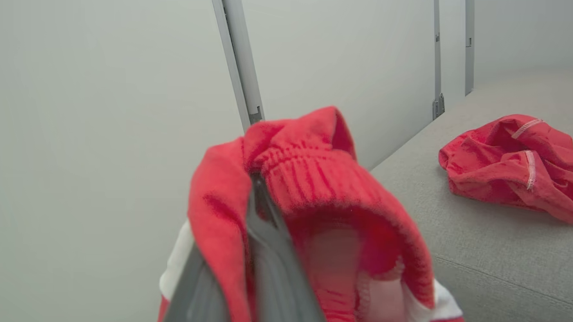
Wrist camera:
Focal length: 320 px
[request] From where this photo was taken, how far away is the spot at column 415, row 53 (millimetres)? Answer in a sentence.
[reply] The depth is 1359 mm.
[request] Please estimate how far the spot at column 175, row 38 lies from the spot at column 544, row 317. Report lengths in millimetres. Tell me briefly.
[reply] Somewhere around 686 mm.
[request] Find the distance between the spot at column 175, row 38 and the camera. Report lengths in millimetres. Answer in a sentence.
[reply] It's roughly 590 mm from the lens.
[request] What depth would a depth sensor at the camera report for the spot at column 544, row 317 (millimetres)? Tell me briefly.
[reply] 368 mm from the camera.
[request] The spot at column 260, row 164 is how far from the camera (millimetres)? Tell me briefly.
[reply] About 89 mm.
